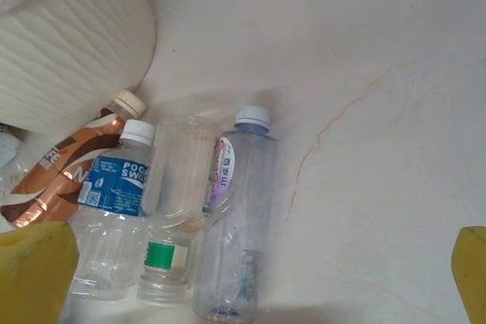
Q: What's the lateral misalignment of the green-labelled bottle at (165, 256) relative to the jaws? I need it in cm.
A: left by 8.1 cm
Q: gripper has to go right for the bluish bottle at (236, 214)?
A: no
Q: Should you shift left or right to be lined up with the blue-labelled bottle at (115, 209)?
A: left
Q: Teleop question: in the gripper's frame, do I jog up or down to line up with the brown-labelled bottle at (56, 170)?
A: down
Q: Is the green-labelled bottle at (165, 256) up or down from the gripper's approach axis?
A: down
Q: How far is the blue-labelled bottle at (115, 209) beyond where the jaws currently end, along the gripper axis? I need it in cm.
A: ~18.7 cm
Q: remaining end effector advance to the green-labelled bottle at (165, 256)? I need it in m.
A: ~0.160 m
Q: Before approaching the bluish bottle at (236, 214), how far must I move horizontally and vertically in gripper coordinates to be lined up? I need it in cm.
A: left by 2.2 cm / down by 15.4 cm
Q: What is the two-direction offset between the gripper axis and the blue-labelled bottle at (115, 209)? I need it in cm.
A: left by 12.9 cm / down by 15.8 cm
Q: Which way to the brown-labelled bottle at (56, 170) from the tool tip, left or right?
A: left
